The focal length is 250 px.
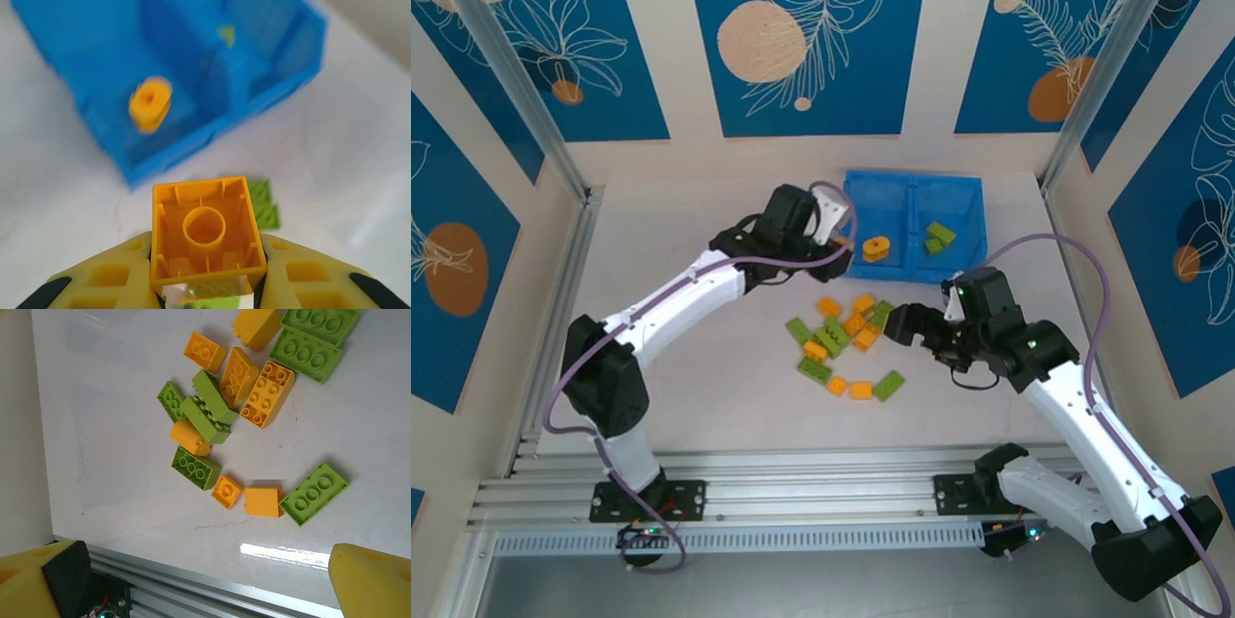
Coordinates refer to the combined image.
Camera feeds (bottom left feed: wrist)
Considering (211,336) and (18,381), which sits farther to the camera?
(18,381)

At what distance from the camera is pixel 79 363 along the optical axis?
52.6cm

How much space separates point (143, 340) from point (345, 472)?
345 millimetres

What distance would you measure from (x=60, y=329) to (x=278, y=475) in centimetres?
59.3

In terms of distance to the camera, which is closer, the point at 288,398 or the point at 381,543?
the point at 381,543

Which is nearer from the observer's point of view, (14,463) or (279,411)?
(279,411)

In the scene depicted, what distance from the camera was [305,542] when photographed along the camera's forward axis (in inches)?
10.38

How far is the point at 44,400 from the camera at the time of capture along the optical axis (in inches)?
25.47

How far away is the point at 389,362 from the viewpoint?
0.690 feet

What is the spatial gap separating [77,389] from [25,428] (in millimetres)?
296

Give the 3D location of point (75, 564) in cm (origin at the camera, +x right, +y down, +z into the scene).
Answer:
(-4.4, 3.5, 8.6)

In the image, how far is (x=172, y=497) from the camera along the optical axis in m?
0.380

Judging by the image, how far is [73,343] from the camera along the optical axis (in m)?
0.537

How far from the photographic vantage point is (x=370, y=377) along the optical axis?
0.219 metres

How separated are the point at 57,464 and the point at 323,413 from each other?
613 mm

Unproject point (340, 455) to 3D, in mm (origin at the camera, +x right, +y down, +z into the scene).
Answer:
(129, -7, 238)

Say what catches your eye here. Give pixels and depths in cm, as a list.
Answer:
- loose legos (234, 381): 28.1 cm
- aluminium rail (192, 589): 37.6 cm

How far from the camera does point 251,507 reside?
11.14 inches
